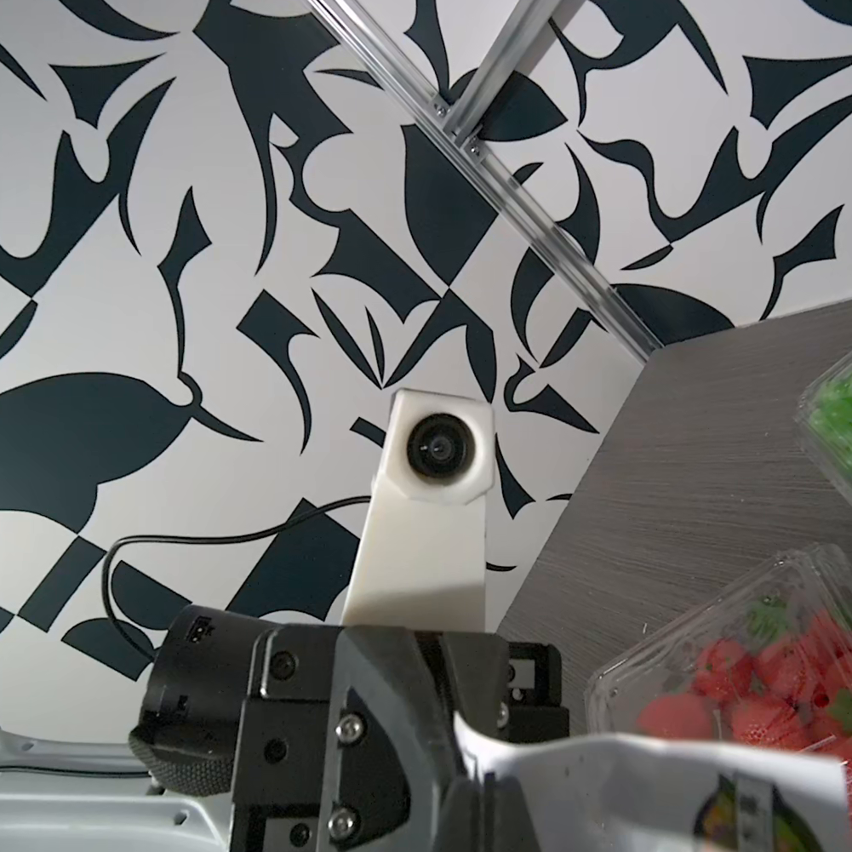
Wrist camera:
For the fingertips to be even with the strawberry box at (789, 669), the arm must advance 198 mm.
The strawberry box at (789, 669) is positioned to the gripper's right.
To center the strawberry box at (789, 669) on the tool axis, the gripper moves 178 mm right and 161 mm down.
